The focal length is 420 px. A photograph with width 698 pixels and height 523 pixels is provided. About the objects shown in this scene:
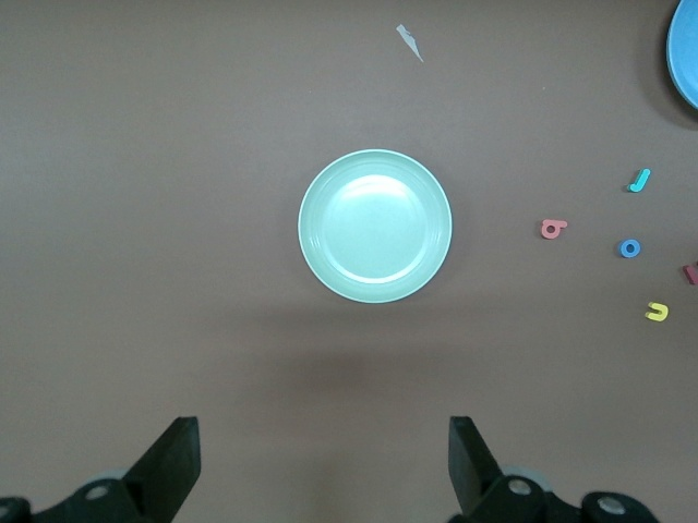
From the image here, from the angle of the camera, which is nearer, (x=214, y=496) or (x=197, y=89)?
(x=197, y=89)

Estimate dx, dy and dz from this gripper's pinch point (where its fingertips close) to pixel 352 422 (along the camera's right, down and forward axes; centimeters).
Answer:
(1.1, 16.1, 44.0)

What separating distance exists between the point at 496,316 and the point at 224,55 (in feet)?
1.651

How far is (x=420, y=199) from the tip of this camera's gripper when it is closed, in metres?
0.432

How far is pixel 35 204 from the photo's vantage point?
1.889 ft

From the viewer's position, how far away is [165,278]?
1.918ft

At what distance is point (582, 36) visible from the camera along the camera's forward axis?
53.2 centimetres

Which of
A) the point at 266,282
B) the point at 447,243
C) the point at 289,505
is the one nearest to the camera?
the point at 447,243

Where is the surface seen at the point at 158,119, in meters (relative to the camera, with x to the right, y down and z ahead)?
(-0.257, -0.195, 0.558)

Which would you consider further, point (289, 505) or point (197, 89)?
point (289, 505)

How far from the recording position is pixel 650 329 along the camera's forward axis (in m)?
0.578

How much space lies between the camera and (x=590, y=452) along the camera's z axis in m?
0.602

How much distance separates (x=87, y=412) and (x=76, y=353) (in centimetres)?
9.0

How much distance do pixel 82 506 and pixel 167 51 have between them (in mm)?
588

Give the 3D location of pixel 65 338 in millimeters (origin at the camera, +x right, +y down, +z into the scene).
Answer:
(-410, 103, 599)

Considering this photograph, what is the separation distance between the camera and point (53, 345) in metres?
0.601

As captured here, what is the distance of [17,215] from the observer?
0.578 m

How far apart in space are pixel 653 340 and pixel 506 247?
0.245 metres

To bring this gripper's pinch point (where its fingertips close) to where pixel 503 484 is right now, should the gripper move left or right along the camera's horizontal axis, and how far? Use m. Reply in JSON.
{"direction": "right", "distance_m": 0.049}

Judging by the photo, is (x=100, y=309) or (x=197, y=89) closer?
(x=197, y=89)

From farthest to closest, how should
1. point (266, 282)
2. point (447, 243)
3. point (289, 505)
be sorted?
point (289, 505) → point (266, 282) → point (447, 243)

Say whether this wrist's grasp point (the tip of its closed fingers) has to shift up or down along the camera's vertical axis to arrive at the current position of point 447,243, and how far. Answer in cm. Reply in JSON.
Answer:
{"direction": "up", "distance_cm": 9.1}

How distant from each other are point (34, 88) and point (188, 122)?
0.209 m

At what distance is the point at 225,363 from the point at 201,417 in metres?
0.091

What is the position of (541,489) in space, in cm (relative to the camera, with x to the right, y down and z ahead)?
(4.7, 5.6, 10.4)

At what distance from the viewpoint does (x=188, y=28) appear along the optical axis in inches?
21.34

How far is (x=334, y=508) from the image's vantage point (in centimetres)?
62.2
